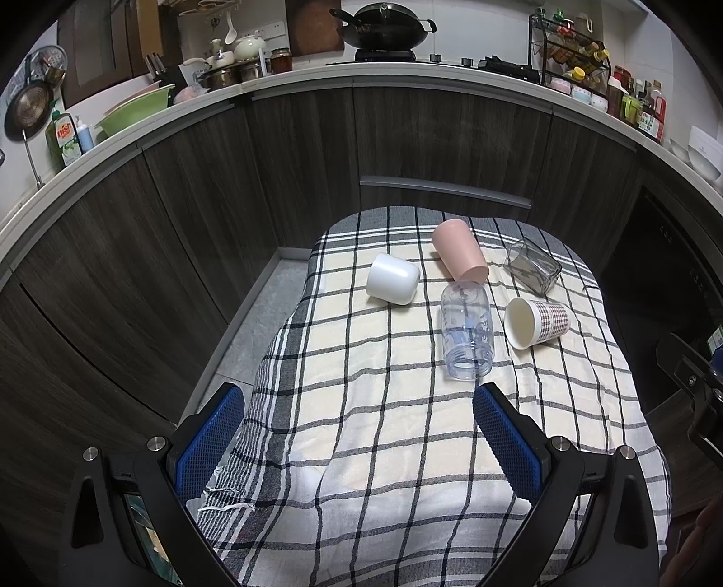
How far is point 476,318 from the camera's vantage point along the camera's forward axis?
313 millimetres

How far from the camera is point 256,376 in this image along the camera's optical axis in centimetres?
34.5

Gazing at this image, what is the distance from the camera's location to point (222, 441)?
8.4cm

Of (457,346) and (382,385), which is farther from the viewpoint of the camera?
(382,385)

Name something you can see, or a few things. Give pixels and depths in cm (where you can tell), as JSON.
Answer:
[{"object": "checked cloth", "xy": [384, 451], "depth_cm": 27.4}, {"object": "plaid paper cup", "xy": [536, 322], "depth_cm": 30.2}, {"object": "white cup", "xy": [392, 279], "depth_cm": 37.4}, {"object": "clear plastic cup", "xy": [466, 328]}, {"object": "smoky glass tumbler", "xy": [533, 267]}, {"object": "pink cup", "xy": [459, 256], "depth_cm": 40.7}]

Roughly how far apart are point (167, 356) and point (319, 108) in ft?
2.755

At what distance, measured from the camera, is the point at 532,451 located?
0.062 metres

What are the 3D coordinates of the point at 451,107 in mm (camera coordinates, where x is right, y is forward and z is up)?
(260, 592, 549)

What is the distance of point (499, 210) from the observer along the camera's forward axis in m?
0.793

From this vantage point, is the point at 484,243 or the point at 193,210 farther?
the point at 193,210

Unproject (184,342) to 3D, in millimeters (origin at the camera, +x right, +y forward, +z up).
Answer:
(-498, 685, -104)

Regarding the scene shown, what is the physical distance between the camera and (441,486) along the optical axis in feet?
0.791

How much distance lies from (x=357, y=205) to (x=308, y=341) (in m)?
0.685

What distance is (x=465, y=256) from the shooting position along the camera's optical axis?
1.317ft

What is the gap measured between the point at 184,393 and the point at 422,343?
721 mm

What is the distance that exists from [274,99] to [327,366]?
2.707ft

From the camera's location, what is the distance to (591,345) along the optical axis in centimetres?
33.0

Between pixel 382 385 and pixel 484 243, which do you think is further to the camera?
pixel 484 243
